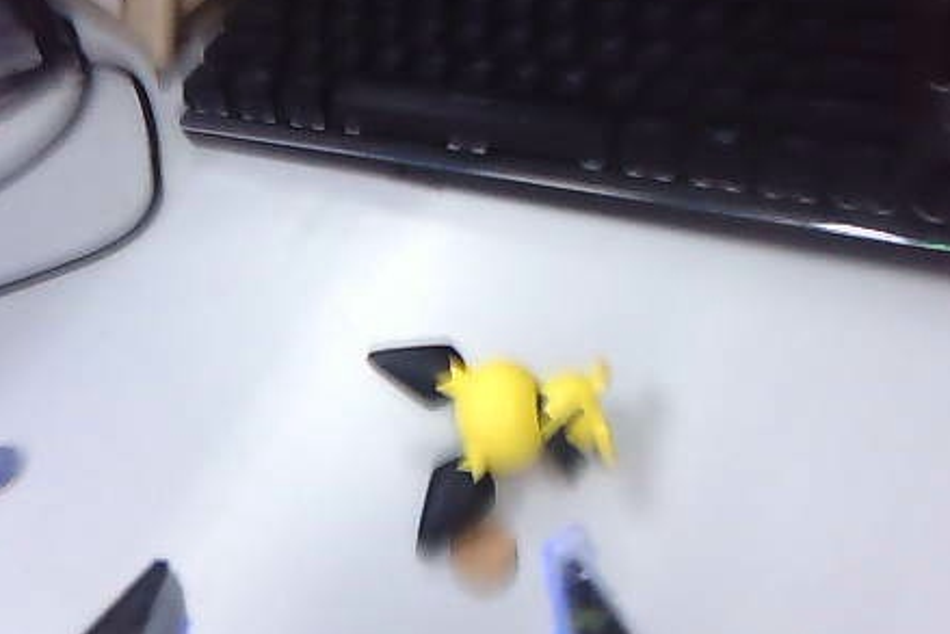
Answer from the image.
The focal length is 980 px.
Does the coin located at (485, 557) sit on the left-hand side of the gripper in this picture? Answer in JSON.
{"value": false}
Is the doll located at (513, 407) positioned less than 44cm from the arm's fingertips? Answer in JSON.
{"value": true}
How far forward must the end effector still travel before its fingertips draw level with the coin located at (485, 557) (centimeters)? Answer in JSON.
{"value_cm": 13.2}
